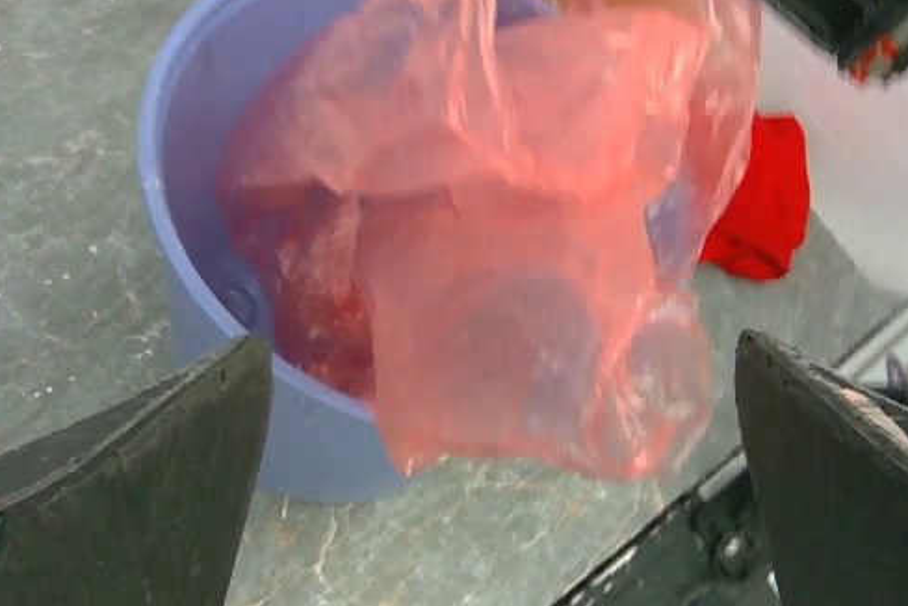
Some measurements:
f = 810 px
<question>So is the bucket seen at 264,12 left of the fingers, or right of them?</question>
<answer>Left.</answer>
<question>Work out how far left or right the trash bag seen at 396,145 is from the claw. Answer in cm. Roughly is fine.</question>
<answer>Left by 3 centimeters.</answer>
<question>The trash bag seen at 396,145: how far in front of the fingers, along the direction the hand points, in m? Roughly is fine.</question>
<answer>0.09 meters.</answer>
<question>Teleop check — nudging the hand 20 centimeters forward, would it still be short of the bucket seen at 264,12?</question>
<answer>Yes.</answer>
